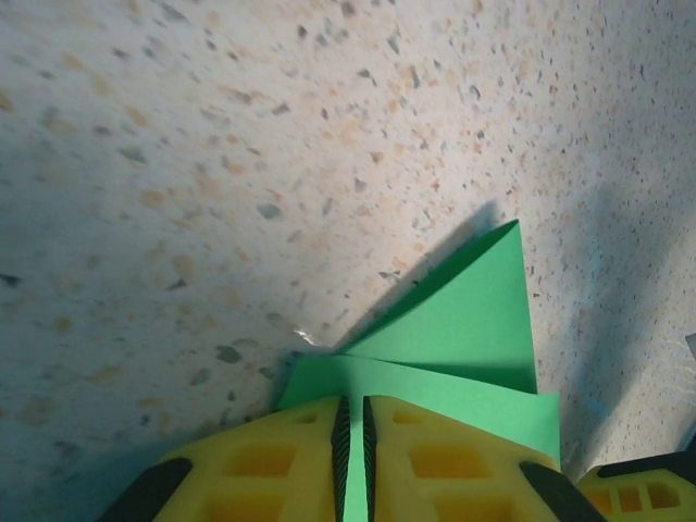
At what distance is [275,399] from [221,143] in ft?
0.162

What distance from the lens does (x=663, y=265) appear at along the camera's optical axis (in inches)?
9.10

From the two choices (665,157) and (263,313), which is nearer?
(263,313)

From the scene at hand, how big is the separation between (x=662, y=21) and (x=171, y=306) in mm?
215

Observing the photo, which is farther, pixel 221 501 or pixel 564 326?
pixel 564 326

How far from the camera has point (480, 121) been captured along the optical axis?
108 mm

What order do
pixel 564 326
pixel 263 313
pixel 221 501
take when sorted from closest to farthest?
pixel 221 501 < pixel 263 313 < pixel 564 326

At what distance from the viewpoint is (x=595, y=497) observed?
0.580 feet

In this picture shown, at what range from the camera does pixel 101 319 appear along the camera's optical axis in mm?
62

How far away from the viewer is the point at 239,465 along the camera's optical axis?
6.8 cm

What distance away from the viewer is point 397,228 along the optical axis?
96 mm

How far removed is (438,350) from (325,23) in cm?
7.9

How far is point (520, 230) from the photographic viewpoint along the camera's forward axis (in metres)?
0.120

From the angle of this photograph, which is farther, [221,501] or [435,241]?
[435,241]

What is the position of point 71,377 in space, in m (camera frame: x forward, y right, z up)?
(0.060, -0.040, -0.017)

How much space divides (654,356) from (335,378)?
246 mm

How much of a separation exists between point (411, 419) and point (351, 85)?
64 millimetres

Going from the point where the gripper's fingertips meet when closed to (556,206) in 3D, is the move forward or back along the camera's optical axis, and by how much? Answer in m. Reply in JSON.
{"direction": "forward", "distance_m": 0.048}

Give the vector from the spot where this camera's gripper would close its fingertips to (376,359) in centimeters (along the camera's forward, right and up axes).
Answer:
(0.3, 0.5, 1.2)

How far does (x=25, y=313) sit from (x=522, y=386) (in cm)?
13.7

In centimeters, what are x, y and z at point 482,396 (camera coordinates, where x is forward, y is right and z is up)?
(12.6, 4.0, -4.0)

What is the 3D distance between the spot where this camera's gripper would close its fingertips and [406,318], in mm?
25

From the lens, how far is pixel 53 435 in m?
0.060

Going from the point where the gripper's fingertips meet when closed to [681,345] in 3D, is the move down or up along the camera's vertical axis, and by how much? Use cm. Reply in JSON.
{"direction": "down", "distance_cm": 2.4}

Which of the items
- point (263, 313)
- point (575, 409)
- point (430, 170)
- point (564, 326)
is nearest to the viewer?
point (263, 313)

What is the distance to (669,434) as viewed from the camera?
31.0cm

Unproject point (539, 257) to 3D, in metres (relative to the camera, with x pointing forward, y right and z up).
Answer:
(0.141, 0.064, 0.001)
